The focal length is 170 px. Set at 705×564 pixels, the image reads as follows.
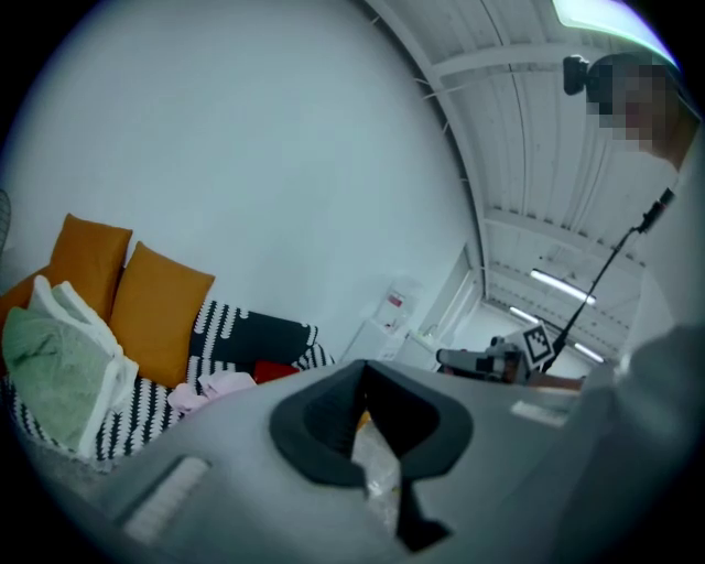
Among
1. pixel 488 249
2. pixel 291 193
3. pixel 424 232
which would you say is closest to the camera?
pixel 291 193

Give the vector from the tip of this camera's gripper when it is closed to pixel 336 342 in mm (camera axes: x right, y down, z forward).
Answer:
(-214, 494, 1322)

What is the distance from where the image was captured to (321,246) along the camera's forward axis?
105.0 cm

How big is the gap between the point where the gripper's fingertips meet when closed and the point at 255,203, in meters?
0.951

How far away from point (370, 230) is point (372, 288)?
505 millimetres

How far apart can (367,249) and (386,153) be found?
0.765 metres

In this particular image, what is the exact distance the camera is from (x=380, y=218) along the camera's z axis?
4.166 feet

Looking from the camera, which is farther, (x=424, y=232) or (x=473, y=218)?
(x=473, y=218)

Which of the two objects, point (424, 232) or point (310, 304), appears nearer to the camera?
point (310, 304)

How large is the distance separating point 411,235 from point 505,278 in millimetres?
3430

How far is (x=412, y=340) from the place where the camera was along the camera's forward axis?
2.371m

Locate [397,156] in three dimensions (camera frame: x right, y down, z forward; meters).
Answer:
(0.301, -1.001, 1.144)

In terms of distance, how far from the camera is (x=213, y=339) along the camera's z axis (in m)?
0.706

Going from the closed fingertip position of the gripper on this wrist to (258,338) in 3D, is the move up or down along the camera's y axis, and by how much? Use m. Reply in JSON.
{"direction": "down", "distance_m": 0.302}

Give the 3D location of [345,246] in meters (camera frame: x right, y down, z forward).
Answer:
(-0.101, -0.247, 1.159)

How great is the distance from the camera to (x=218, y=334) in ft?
2.383

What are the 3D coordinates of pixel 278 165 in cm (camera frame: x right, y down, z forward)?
(-43.3, -61.4, 73.1)

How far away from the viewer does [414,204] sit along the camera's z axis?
1.456m

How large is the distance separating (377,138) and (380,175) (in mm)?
282

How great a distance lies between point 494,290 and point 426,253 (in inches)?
175.16

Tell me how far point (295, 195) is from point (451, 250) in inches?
86.66

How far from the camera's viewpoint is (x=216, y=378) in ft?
1.905

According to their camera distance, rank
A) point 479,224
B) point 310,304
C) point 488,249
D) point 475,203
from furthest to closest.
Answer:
point 488,249 > point 479,224 > point 475,203 > point 310,304

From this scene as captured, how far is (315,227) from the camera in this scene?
0.984m

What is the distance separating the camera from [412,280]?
1.458 m

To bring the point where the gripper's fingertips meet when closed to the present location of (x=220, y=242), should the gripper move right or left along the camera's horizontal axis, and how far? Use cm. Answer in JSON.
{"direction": "left", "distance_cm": 71.5}

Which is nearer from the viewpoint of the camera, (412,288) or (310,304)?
(310,304)
